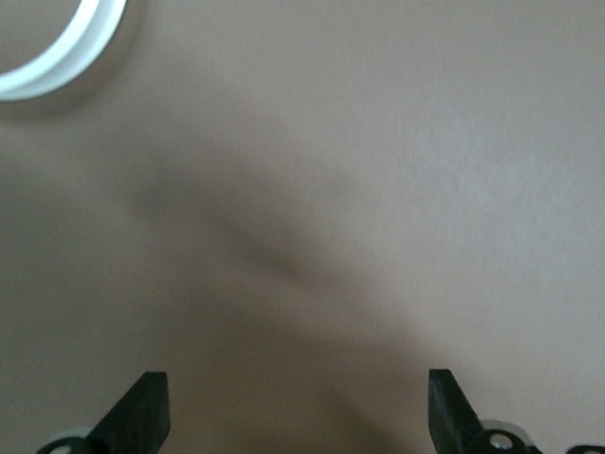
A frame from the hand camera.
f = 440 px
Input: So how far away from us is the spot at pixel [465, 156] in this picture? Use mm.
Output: About 238mm
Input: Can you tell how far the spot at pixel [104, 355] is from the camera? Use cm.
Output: About 27.8cm
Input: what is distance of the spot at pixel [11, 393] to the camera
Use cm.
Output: About 28.8cm
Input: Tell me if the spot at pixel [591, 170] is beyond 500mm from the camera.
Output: No
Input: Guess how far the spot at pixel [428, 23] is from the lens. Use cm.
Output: About 22.9cm
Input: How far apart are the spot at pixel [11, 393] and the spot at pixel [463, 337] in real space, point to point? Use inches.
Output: About 11.1in
